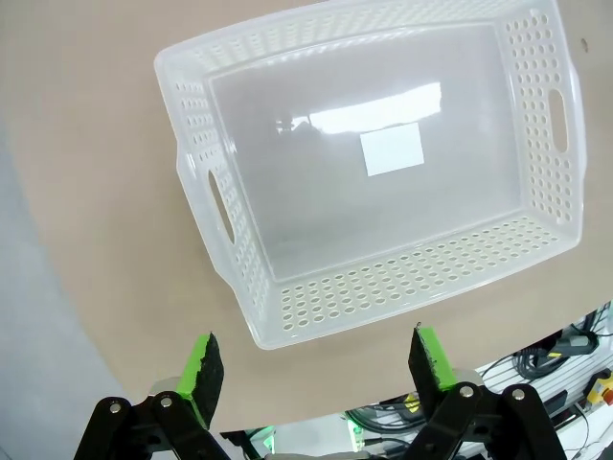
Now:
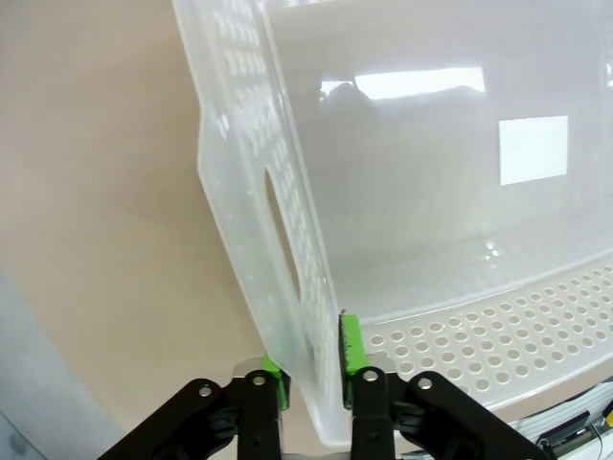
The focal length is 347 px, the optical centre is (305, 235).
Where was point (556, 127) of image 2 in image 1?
[407, 133]
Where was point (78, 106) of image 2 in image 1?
[106, 144]
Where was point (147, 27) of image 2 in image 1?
[148, 97]
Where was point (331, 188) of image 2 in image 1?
[259, 186]
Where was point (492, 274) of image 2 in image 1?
[378, 238]
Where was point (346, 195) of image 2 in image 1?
[268, 190]
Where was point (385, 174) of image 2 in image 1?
[290, 175]
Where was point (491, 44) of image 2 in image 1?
[350, 87]
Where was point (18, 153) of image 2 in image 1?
[61, 174]
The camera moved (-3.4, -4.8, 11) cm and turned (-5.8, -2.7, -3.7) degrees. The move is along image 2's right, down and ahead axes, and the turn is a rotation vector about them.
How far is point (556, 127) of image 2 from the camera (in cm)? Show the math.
Same point in image 1: (407, 133)
Lens distortion: too large to triangulate
Estimated depth ≈ 15.0 cm
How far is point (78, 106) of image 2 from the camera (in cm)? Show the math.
Same point in image 1: (106, 144)
Lens distortion: too large to triangulate
Estimated depth ≈ 14.6 cm
